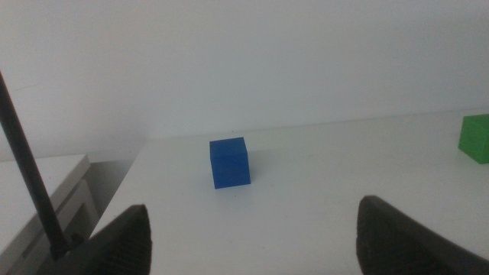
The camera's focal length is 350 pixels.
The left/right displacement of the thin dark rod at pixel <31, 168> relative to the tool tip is 10.5 inches left.
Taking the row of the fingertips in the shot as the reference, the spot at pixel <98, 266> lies below it.
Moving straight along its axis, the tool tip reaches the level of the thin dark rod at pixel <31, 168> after 11.3 inches.
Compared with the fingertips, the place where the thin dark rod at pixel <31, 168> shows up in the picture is higher.
